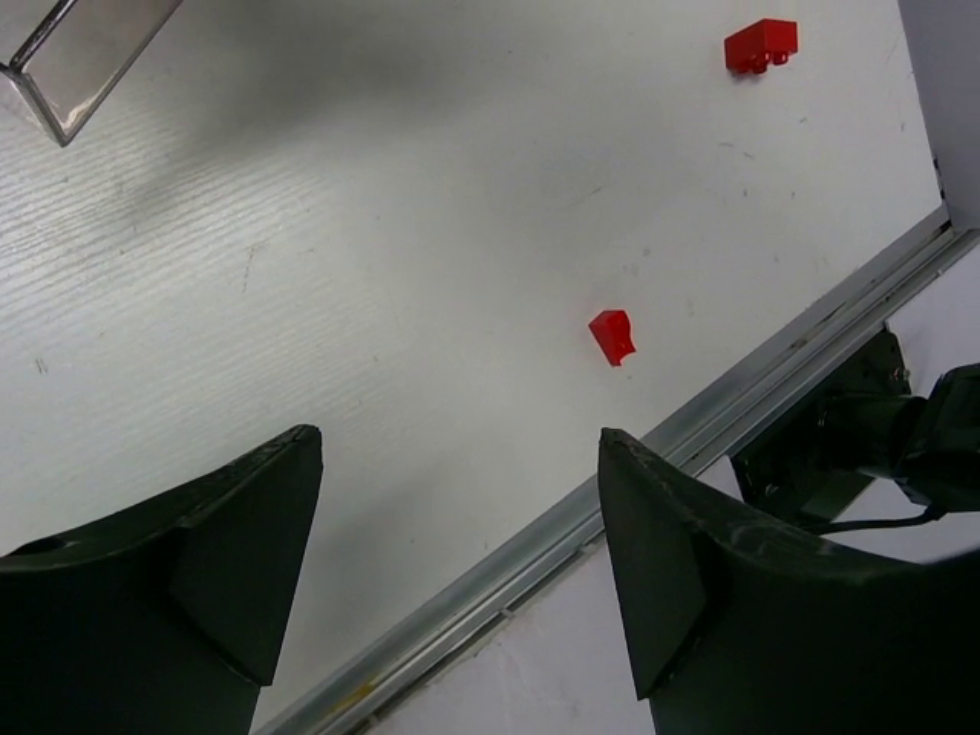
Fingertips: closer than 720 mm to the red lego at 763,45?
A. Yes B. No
A. Yes
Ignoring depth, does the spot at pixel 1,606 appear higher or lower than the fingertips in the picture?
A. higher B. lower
B. lower
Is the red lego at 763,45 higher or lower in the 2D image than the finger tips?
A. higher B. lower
A. higher
